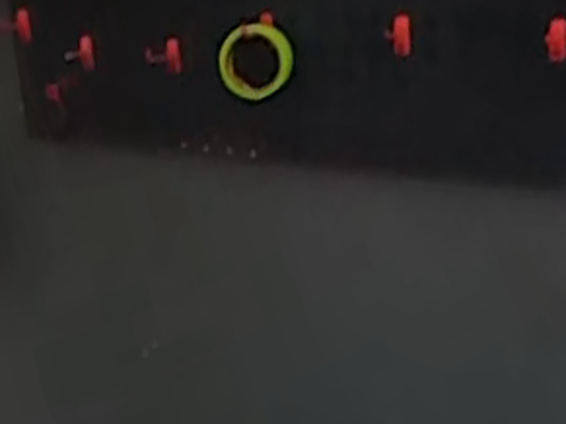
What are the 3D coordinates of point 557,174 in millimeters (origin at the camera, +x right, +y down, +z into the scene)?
(329, -45, 1397)

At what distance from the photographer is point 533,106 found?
1.383m

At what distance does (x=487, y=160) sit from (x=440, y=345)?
0.260 m

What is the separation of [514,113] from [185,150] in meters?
0.534

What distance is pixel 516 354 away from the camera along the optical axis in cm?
148.0

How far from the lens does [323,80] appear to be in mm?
1590

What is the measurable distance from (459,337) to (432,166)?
238mm

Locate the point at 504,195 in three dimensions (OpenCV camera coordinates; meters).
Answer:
(0.266, -0.019, 1.390)

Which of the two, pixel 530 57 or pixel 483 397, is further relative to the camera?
pixel 483 397

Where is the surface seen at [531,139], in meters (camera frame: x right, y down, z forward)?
(0.297, -0.087, 1.391)

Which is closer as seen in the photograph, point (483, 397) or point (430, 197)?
point (430, 197)

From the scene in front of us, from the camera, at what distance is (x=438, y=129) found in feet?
4.579

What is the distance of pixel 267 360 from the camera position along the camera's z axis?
4.859 feet

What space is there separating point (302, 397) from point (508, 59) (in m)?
0.516

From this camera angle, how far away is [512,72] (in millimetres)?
1373

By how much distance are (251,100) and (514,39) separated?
385 millimetres

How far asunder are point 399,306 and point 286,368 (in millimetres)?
171

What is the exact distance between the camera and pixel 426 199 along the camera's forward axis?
1.384m

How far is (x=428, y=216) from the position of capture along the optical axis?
1.383 m

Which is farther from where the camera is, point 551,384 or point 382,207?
point 551,384

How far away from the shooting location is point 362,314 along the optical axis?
4.775 feet
